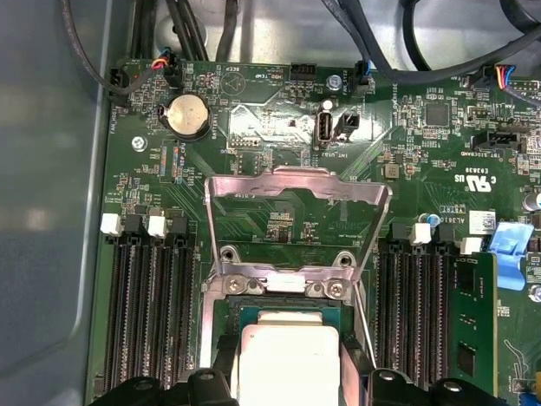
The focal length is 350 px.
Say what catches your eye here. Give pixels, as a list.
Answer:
- cpu cover (296, 180)

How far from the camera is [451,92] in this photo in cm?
17.2

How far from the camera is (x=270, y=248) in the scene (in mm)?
164

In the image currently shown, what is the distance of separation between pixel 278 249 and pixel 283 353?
46mm

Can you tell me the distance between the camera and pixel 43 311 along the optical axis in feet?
0.42

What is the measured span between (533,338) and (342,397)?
0.10 meters

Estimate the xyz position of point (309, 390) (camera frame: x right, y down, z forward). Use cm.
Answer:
(1.7, 8.1, 14.6)

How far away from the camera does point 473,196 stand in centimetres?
16.7

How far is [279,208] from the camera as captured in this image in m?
0.17

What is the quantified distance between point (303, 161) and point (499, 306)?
11.6cm

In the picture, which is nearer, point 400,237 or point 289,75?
point 400,237

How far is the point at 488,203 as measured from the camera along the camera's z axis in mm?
167

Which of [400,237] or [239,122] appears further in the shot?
[239,122]

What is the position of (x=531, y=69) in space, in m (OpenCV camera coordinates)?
(0.141, -0.072, 0.185)

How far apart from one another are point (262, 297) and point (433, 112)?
0.403 feet

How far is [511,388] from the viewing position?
0.16m

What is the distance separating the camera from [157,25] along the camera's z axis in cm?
19.2

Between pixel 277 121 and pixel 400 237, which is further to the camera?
pixel 277 121
